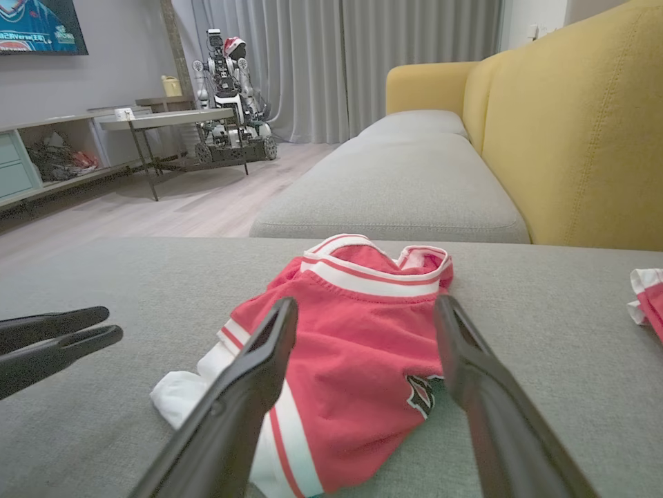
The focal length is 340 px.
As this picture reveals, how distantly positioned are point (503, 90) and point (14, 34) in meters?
2.585

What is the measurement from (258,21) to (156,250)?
372.4 cm

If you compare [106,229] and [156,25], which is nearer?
[106,229]

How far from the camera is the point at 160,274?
419 millimetres

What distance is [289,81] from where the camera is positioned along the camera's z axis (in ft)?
11.878

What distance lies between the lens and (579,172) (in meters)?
0.467

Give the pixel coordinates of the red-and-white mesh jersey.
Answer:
(360, 346)

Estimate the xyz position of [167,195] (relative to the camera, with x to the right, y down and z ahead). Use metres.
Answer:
(-1.025, -0.335, 2.261)

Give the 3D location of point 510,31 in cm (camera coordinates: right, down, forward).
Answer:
(126.5, -153.6, 230.8)

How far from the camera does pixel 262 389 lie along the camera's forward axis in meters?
0.077

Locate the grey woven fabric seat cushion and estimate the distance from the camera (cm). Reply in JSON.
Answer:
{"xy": [573, 332], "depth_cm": 25.7}

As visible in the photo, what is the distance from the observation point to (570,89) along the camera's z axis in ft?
1.599

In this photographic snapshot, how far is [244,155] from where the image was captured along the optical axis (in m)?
2.762

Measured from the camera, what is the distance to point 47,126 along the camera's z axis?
2.231 m

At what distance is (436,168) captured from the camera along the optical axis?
853 mm

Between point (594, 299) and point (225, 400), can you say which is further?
point (594, 299)

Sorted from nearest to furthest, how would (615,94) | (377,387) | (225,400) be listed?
(225,400), (377,387), (615,94)

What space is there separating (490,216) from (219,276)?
475 millimetres

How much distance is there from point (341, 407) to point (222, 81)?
3.016m
